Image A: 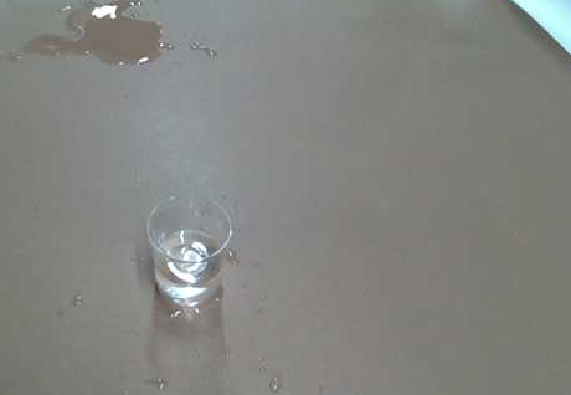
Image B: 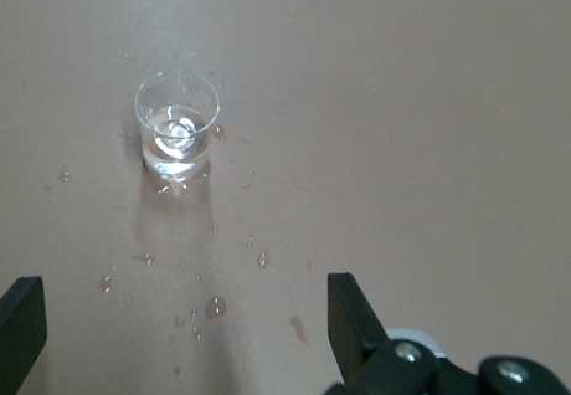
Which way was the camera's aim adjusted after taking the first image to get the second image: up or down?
Down
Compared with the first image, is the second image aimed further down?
Yes
